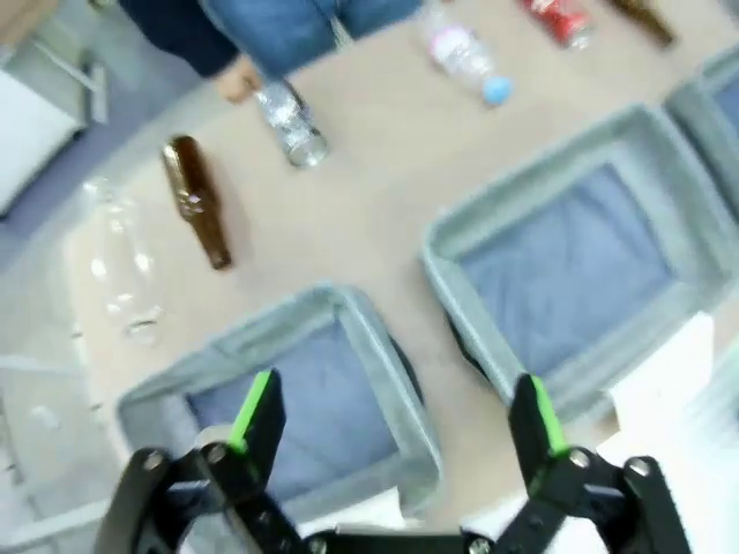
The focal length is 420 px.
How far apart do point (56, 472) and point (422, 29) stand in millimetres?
2194

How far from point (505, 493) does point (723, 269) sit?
0.329m

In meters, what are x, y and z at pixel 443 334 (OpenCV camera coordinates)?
(0.077, 0.053, 0.426)

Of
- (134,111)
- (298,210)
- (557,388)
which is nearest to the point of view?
(557,388)

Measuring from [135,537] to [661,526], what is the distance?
0.110m

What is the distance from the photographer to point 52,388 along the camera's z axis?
59.21 inches

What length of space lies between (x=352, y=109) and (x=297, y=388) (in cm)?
33.9

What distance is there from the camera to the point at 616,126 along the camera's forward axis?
354mm

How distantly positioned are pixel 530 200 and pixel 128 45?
2418 mm

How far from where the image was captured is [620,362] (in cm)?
37.0

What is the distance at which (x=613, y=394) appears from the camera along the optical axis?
1.023ft

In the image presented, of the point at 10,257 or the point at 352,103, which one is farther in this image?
the point at 10,257

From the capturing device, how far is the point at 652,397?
0.312 meters

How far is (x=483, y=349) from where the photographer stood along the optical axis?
1.054ft

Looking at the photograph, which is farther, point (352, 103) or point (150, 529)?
point (352, 103)

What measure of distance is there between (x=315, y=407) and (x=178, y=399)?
0.531 feet

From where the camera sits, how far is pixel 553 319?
0.406m

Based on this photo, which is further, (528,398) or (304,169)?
(304,169)

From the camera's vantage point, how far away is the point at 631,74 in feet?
1.418

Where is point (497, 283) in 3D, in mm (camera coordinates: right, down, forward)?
(132, 0, 421)

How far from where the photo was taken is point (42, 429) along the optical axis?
1480mm

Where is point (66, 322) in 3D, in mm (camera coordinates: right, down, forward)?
(-1380, 180, 1552)

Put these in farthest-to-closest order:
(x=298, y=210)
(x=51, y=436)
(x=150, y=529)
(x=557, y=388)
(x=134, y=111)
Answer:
(x=134, y=111)
(x=51, y=436)
(x=298, y=210)
(x=557, y=388)
(x=150, y=529)
